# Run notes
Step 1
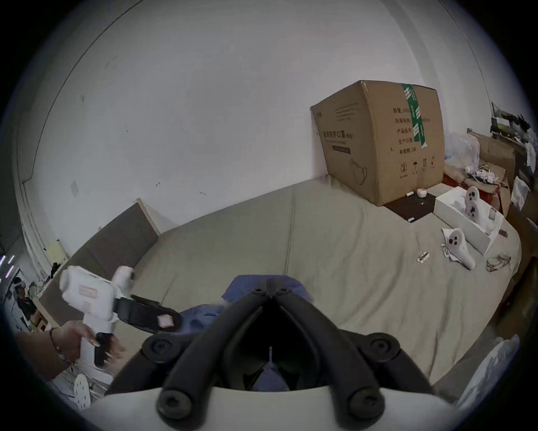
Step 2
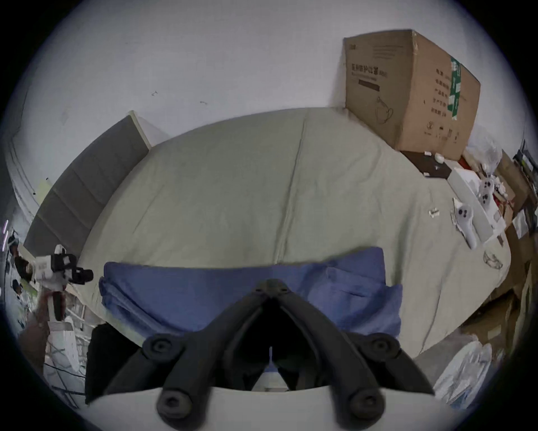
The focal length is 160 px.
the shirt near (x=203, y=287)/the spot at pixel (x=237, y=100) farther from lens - The spot at pixel (x=237, y=100)
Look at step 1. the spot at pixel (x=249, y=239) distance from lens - 66.9 centimetres
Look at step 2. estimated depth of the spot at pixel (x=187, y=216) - 38.8 centimetres
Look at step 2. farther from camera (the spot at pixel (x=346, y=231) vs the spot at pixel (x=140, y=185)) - The spot at pixel (x=140, y=185)
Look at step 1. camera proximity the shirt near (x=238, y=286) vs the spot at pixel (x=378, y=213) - The shirt near (x=238, y=286)
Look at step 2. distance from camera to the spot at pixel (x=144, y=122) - 83.9 centimetres
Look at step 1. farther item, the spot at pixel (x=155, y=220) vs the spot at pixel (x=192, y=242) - The spot at pixel (x=155, y=220)
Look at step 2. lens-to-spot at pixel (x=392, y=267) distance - 22.6 centimetres
